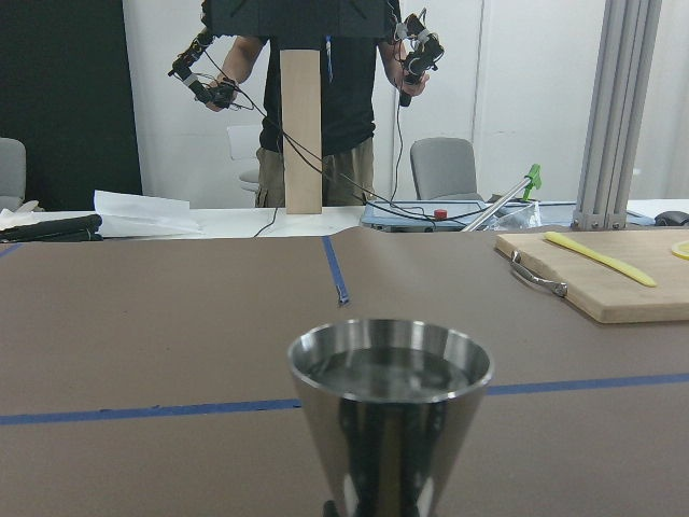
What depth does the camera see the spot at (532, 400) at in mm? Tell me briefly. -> Roughly 323 millimetres from the viewpoint.
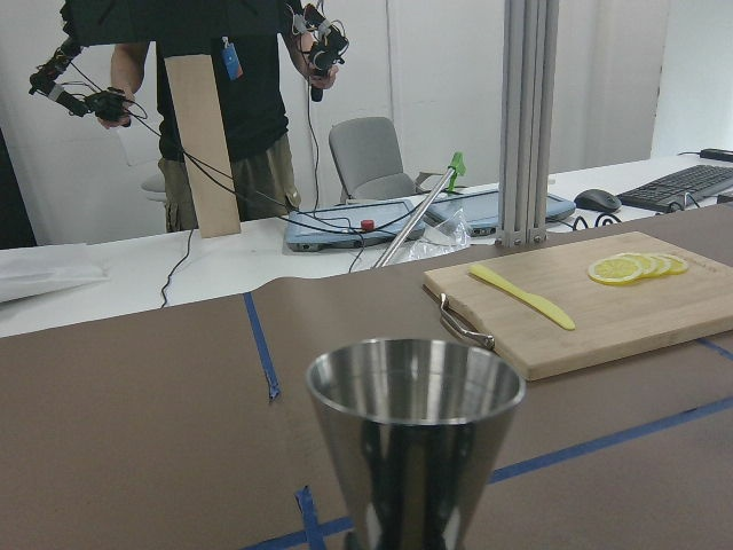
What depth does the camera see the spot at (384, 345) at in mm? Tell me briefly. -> Roughly 229 millimetres from the viewpoint.
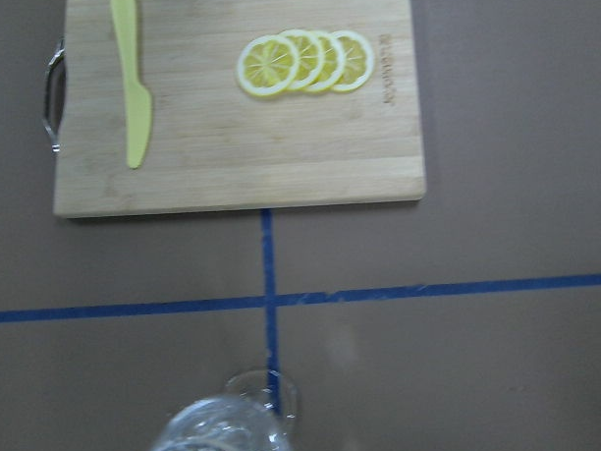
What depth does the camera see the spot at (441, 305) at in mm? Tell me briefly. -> Roughly 398 millimetres from the viewpoint.
